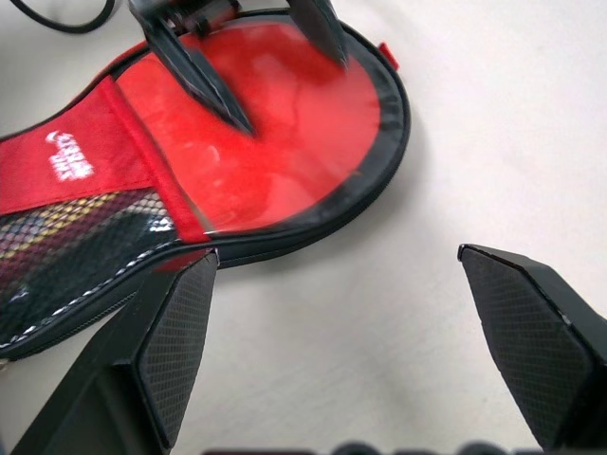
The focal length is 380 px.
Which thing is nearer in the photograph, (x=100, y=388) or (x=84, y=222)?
(x=100, y=388)

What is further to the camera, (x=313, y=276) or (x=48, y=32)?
(x=48, y=32)

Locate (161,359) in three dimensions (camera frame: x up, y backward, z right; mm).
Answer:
(-23, -66, -24)

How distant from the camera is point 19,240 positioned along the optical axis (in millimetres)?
175

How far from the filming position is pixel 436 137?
0.214 metres

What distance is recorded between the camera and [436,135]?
21.5cm

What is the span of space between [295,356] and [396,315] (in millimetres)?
51

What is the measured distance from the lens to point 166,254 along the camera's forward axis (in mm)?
172

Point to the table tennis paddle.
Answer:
(284, 103)

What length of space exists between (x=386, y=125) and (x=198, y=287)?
5.65 inches

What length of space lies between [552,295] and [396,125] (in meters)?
0.142

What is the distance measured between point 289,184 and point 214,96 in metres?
0.057

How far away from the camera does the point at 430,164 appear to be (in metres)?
0.207

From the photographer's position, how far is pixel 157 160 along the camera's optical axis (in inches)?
7.33

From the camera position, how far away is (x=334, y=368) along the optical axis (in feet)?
0.550

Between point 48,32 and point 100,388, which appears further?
point 48,32

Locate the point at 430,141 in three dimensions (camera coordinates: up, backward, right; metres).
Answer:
(0.049, -0.213, 0.075)

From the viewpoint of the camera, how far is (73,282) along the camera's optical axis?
168mm
